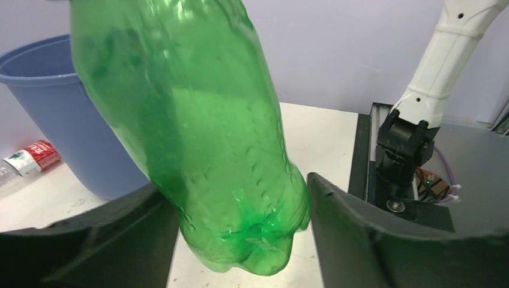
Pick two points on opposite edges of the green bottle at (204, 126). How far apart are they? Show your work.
Actual size ≈ 5.6 cm
Edges: (127, 151), (278, 103)
Size in pixels = √((278 − 127)² + (151 − 103)²) = 158 px
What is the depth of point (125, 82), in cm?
7.5
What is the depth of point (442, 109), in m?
0.400
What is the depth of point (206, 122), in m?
0.082
